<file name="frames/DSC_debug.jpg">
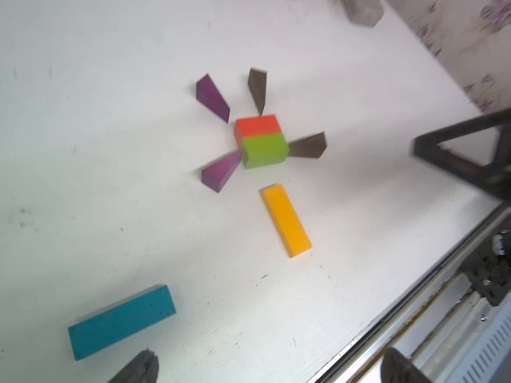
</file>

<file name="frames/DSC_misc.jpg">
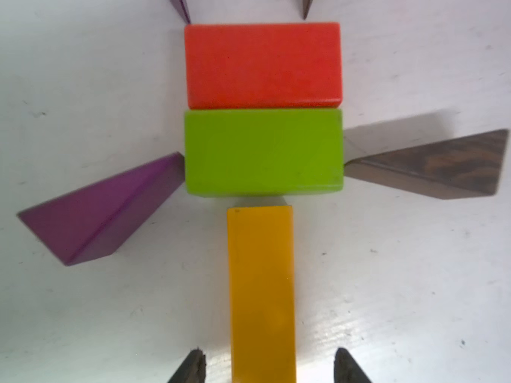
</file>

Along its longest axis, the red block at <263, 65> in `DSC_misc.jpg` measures 6.0 cm.
